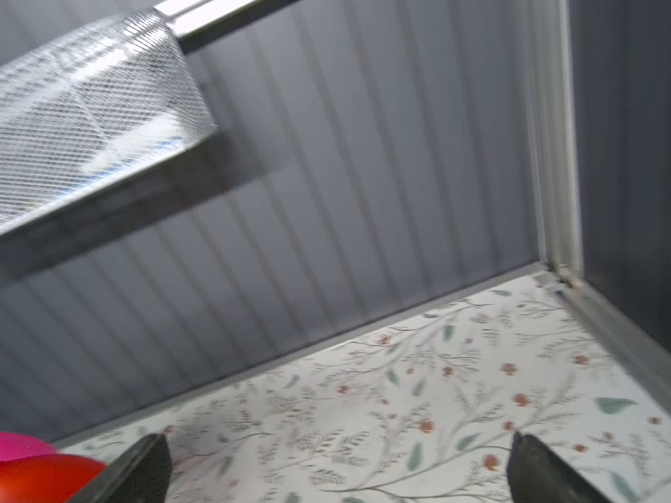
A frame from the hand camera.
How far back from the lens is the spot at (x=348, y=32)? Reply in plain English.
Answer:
That's 0.406 m.
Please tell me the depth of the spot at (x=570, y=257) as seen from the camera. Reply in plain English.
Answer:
The spot at (x=570, y=257) sits about 0.522 m away.
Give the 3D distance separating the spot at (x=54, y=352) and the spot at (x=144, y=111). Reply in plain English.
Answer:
Looks like 0.482 m.
